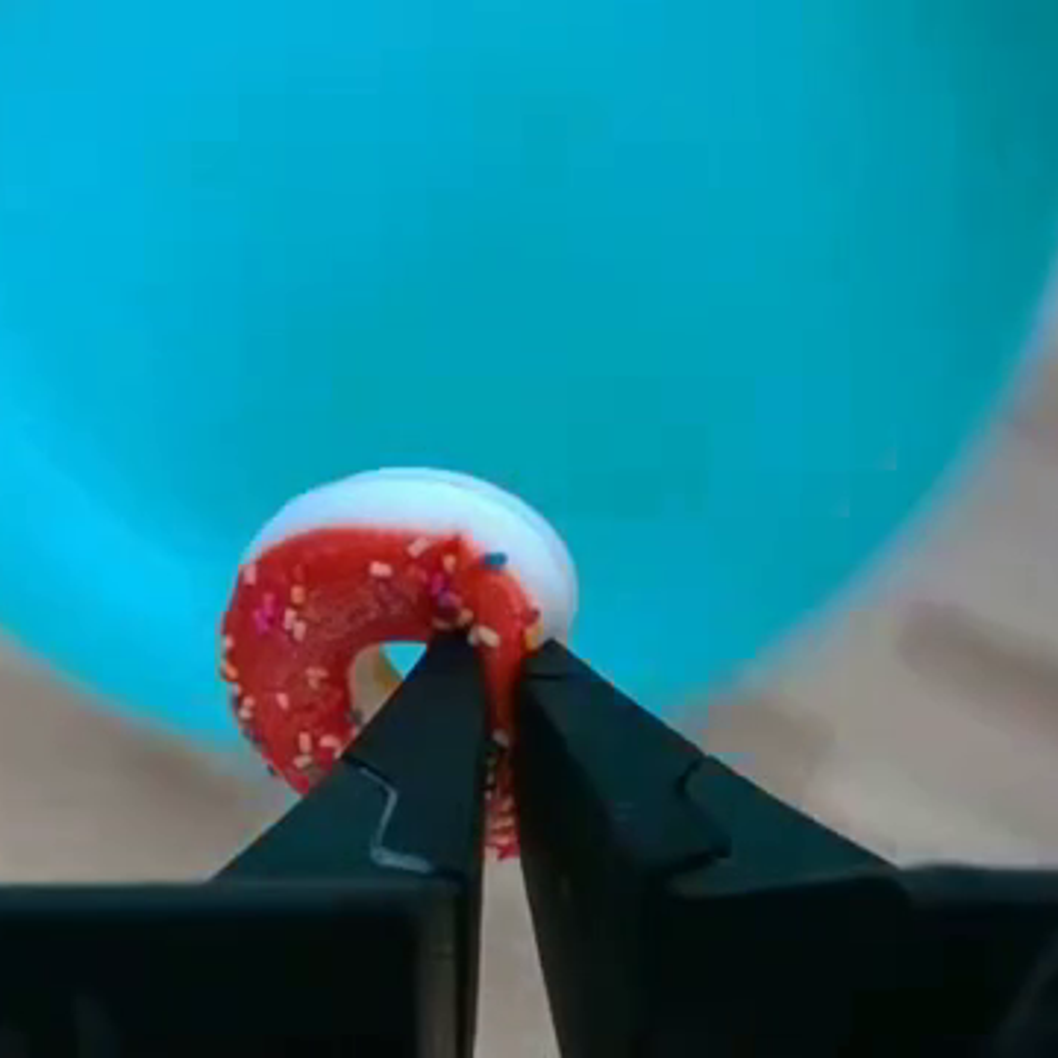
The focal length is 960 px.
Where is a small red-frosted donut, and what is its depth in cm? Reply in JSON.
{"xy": [404, 556], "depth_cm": 10.1}
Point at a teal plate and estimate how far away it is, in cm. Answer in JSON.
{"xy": [201, 254], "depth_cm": 16.1}
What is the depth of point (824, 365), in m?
0.15
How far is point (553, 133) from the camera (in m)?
0.15
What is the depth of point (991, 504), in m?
0.15
